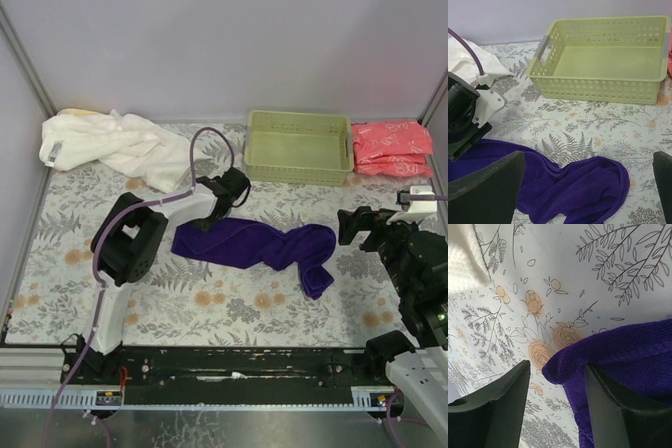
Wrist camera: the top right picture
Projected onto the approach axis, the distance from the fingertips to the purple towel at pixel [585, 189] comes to 3 in.
